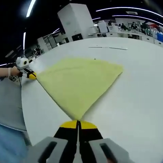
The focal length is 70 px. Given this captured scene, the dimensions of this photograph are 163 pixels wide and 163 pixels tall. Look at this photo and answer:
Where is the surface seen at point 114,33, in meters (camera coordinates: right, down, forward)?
(0.999, -1.442, 1.591)

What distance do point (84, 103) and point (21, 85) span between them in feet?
1.62

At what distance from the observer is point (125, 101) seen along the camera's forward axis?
0.12 metres

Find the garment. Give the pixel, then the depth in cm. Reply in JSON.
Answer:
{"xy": [78, 83], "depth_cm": 19.5}

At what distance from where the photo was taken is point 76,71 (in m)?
0.25

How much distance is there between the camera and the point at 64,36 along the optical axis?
120.79 inches

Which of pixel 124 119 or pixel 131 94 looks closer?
pixel 124 119

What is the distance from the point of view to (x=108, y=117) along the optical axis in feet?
0.36

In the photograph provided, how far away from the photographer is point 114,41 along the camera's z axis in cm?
55.8

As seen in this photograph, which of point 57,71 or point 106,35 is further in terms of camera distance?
point 106,35

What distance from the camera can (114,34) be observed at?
1627mm

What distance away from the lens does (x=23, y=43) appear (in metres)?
3.62

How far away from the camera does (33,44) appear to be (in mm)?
4259

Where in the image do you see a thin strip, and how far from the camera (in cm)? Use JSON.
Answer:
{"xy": [108, 47], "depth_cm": 41.2}

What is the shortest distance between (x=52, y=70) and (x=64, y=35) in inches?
140.43

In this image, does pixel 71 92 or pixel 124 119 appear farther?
pixel 71 92

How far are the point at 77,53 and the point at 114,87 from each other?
394mm

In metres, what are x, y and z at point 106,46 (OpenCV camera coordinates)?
(0.179, -0.255, 0.451)

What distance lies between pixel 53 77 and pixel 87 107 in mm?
201
